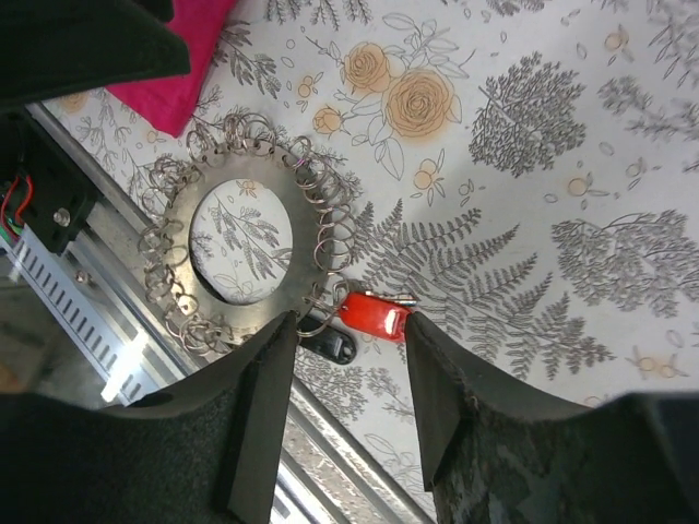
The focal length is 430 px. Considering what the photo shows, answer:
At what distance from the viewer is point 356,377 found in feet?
0.884

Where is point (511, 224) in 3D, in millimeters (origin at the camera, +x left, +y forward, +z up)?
(-86, 231, 23)

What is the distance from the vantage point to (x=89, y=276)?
34.7cm

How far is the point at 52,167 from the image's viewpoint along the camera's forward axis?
34.4cm

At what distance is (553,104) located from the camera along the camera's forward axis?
22.1cm

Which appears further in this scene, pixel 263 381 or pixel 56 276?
pixel 56 276

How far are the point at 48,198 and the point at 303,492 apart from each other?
0.308 m

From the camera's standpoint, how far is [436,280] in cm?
24.8

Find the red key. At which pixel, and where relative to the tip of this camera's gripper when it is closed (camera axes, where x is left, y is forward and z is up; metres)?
(377, 314), offset (-0.015, 0.107, -0.010)

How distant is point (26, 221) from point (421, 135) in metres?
0.341

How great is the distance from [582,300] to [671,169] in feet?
0.246

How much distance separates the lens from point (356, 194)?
26.2 cm

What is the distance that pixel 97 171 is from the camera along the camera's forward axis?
1.119 ft

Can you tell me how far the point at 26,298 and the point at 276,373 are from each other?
1.254 ft

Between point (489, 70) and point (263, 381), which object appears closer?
point (263, 381)

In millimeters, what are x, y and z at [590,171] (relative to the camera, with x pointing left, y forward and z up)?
(-121, 216, 48)

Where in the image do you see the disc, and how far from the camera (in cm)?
(307, 251), 27.2 cm

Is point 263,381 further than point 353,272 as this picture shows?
No

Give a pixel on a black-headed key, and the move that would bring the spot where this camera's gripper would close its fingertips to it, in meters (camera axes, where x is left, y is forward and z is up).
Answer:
(329,345), offset (0.015, 0.122, -0.031)

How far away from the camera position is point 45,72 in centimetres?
14.2
